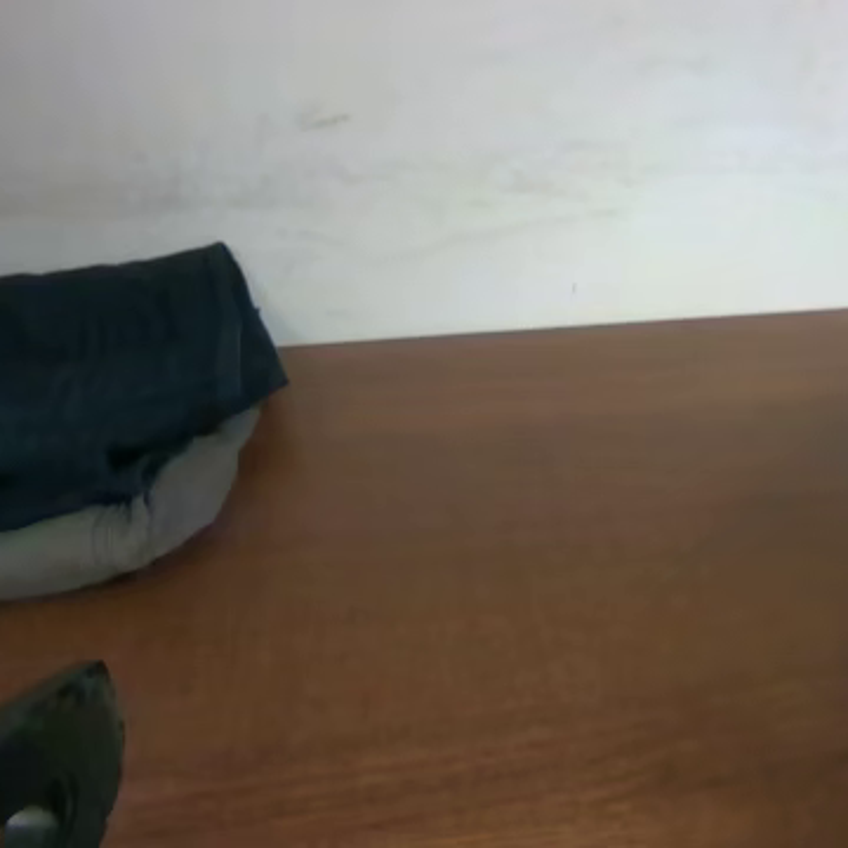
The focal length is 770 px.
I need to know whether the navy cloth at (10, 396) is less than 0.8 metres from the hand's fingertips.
yes
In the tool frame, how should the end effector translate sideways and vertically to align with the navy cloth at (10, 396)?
left 0.271 metres, down 0.099 metres
